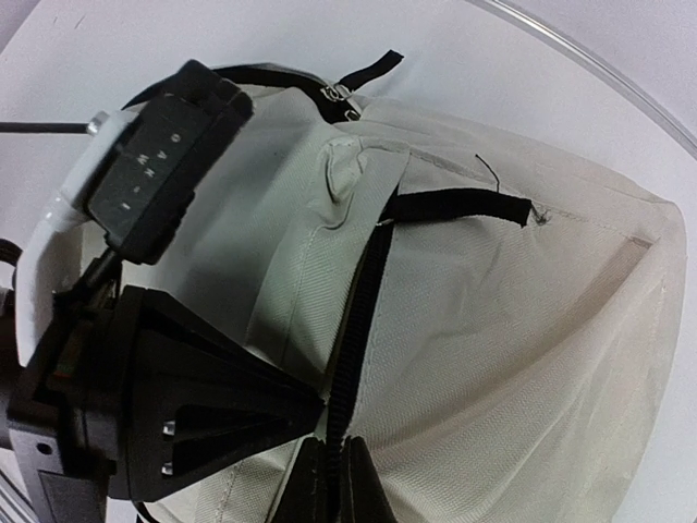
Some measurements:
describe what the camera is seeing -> A black gripper is over an off-white fabric bag with black zippers and pull tabs, lying on a smooth white surface.
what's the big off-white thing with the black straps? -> It looks like a fabric bag, possibly a backpack.
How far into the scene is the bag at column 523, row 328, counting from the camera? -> approx. 184 mm
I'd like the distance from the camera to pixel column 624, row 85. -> approx. 284 mm
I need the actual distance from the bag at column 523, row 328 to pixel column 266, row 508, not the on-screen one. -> approx. 157 mm
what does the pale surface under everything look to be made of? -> It looks like a smooth, hard white material, but I can't tell exactly which.
